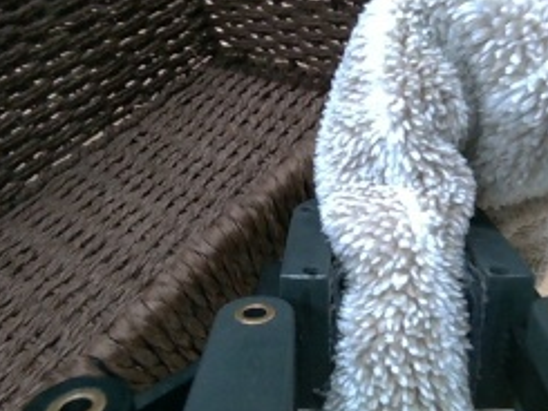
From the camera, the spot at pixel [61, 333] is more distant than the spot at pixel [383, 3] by 0.160m.
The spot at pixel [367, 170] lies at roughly 0.084m from the camera.
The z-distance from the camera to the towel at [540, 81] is 0.075m.
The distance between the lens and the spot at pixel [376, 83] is 0.083m.
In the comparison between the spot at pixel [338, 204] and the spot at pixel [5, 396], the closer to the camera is the spot at pixel [338, 204].
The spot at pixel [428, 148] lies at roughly 0.080m from the camera.
